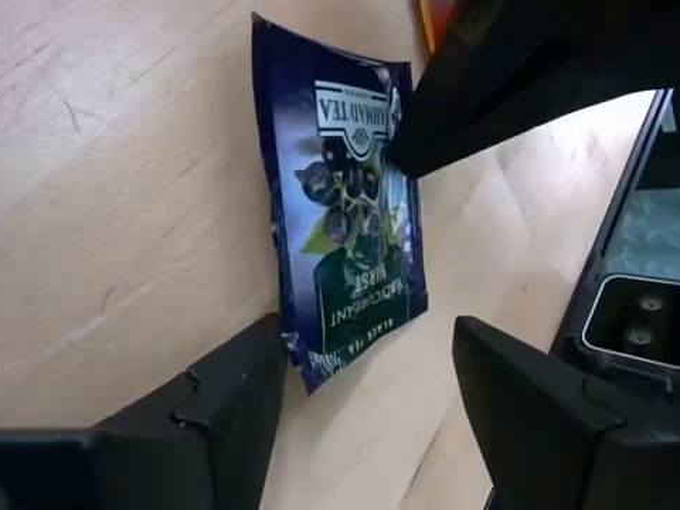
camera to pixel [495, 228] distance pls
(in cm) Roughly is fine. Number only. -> 17
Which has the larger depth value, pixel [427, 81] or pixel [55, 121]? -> pixel [427, 81]
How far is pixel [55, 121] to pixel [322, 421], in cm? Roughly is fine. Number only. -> 9
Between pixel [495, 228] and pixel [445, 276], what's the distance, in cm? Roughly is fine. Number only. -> 3
